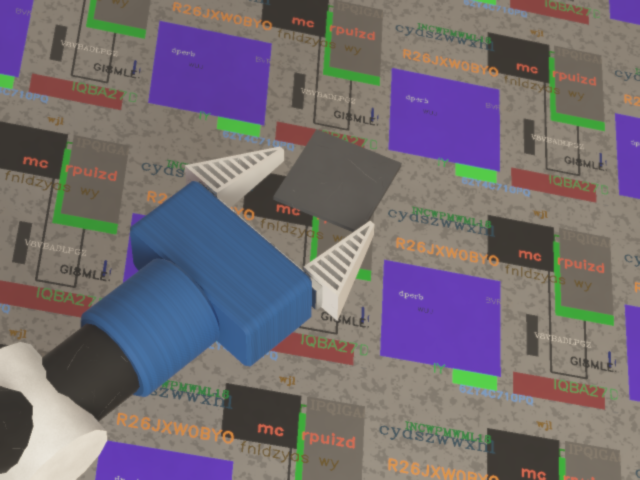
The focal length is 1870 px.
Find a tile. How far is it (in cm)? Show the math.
Position in the image: (337, 181)
Edge pixels: (294, 163), (381, 199)
Size in the image = sqrt((381 - 294)^2 + (199 - 163)^2) = 94 px
True size ≈ 6.5 cm
Distance from the camera = focal length * true size / size in the image = 1870 * 6.5 / 94 = 129.3 cm
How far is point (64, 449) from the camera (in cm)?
111.5
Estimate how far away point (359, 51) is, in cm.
155.7
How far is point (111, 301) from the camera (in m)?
1.169
